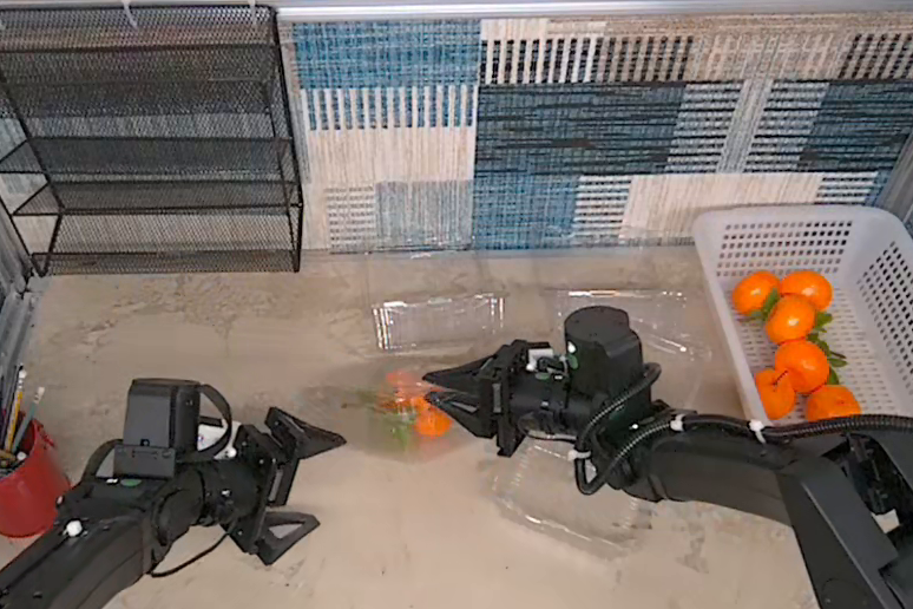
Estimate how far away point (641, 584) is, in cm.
92.6
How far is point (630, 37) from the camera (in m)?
1.023
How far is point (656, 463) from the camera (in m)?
0.722
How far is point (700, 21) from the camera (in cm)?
101.2
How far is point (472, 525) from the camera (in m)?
0.975
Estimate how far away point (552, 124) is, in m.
1.121
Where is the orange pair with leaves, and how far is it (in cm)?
(757, 292), 110.9 cm
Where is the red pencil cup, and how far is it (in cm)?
(2, 457), 93.1 cm
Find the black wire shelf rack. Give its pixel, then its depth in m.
(126, 141), 1.125 m
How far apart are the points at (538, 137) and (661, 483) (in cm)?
55.4
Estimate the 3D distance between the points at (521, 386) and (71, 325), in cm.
63.6
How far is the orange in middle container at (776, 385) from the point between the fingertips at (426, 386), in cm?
41.8
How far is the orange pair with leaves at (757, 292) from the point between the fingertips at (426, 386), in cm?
46.8
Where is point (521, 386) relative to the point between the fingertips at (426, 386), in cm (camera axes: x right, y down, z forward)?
9.0, -0.3, -6.6
